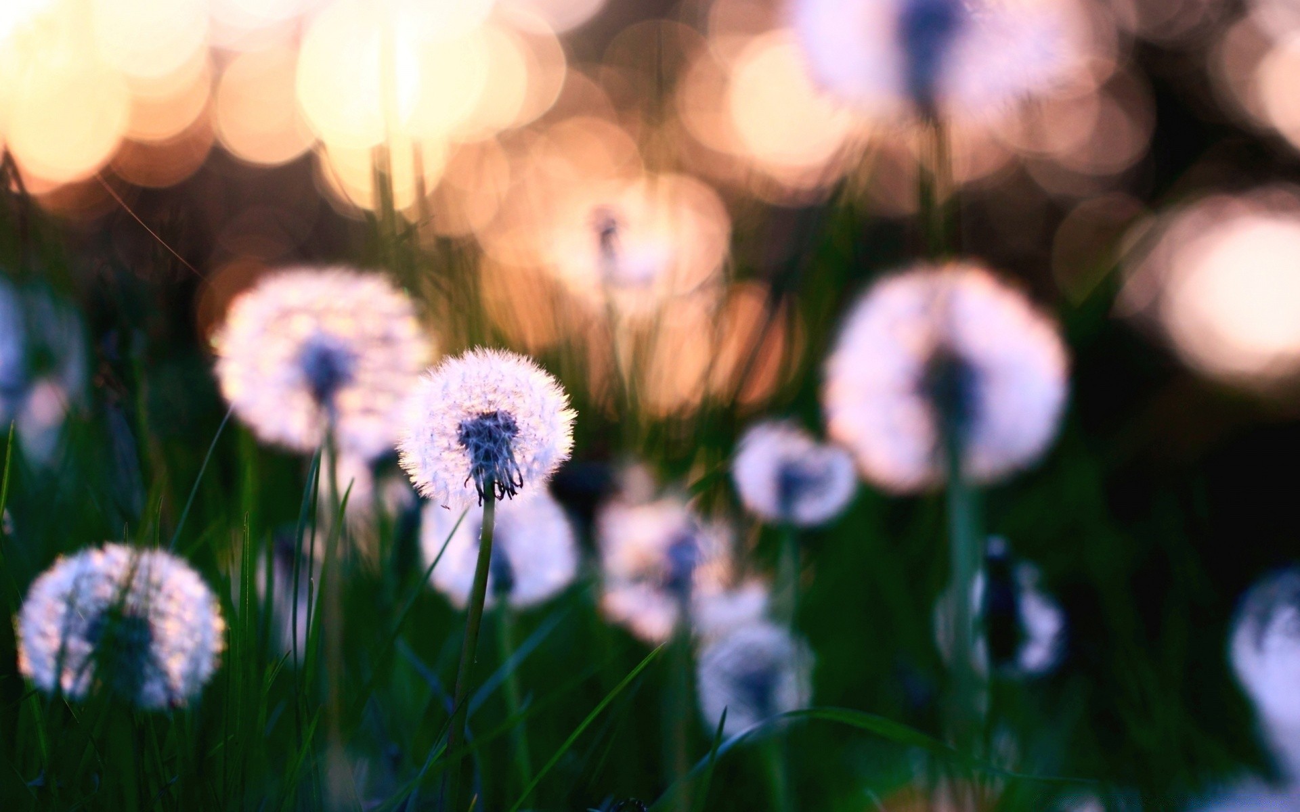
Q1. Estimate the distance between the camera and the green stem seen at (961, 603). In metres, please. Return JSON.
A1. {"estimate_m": 0.274}

